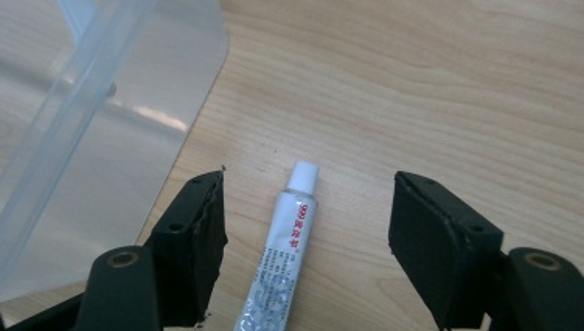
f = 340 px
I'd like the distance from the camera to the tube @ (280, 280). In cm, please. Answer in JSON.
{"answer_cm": 16.6}
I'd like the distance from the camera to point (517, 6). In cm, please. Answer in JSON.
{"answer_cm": 22.0}
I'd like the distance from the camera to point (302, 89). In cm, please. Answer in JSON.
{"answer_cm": 20.6}
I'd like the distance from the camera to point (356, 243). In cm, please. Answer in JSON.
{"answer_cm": 18.6}
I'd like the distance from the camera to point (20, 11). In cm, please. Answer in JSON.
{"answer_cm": 21.5}
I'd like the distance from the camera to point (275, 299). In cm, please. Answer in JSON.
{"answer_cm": 16.4}
